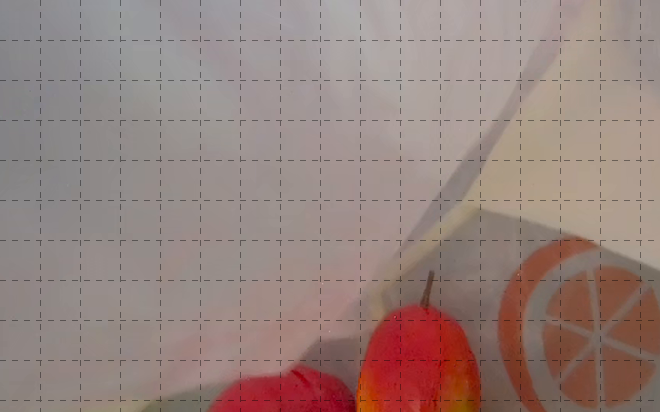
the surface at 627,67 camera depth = 9.6 inches
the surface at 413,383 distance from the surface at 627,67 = 7.3 inches
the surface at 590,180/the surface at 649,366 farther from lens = The surface at 590,180
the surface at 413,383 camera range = 7.1 inches
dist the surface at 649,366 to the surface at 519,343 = 1.9 inches
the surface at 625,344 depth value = 7.0 inches
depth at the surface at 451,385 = 7.1 inches
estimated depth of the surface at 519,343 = 7.8 inches
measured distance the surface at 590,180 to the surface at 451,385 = 4.3 inches
